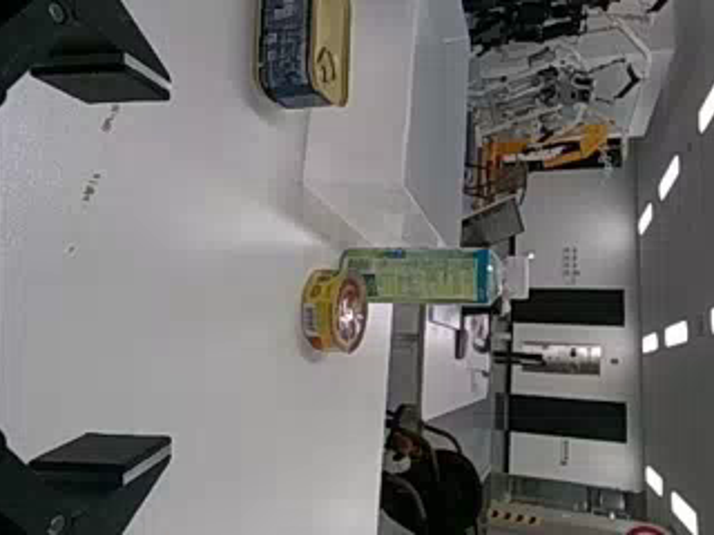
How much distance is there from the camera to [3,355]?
19.6 centimetres

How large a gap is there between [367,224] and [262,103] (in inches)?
6.88

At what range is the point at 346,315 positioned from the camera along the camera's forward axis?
0.420 m

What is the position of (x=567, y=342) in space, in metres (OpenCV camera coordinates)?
(3.673, 1.303, 8.131)

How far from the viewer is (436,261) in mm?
439

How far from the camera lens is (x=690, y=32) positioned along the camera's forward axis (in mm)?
5687

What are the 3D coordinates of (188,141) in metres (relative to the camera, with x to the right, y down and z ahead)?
(-0.095, -0.072, 0.286)

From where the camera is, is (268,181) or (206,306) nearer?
(206,306)

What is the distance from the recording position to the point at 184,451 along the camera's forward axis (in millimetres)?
285

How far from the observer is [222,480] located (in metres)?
0.315

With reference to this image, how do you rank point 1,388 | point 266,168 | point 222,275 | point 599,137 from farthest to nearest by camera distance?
point 599,137 > point 266,168 > point 222,275 > point 1,388

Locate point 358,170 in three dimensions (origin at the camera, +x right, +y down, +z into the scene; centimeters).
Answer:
(0.2, -7.9, 39.5)

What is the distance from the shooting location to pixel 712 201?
499.5 centimetres

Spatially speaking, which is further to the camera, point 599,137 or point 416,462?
point 599,137

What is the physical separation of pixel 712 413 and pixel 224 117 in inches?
246.15

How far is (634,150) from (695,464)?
511.4 cm

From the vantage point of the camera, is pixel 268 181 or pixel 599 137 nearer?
pixel 268 181

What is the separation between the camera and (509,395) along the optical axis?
8.406 metres

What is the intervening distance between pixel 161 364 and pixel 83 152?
0.113m

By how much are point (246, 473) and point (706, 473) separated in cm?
652.0

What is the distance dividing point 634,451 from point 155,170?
9261mm

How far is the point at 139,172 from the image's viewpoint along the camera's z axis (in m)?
0.254

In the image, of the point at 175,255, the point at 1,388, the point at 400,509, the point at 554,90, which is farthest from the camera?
the point at 554,90
